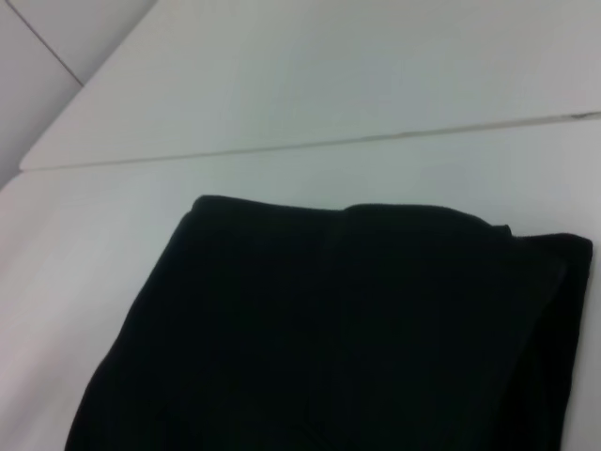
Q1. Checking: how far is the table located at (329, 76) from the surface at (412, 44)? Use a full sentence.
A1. The vector from the table located at (329, 76) to the surface at (412, 44) has a length of 7.6 centimetres.

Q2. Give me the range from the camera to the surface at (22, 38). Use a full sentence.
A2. Measured from the camera, the surface at (22, 38) is 78.4 centimetres away.

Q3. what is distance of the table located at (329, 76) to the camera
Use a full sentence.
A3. Relative to the camera, the table located at (329, 76) sits at a depth of 49.9 centimetres.

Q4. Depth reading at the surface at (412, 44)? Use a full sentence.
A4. The camera sees the surface at (412, 44) at a depth of 46.5 centimetres.

